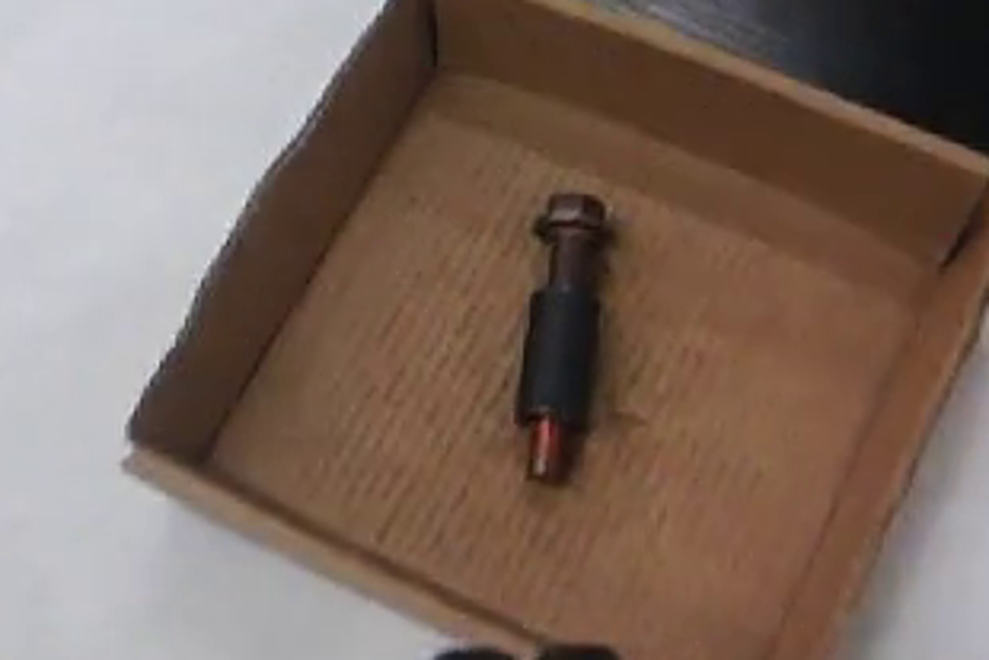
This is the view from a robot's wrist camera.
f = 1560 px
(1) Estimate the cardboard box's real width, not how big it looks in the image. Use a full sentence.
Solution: The width of the cardboard box is 6.8 in.
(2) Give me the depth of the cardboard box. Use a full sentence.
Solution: The cardboard box lies at roughly 16.0 in from the camera.
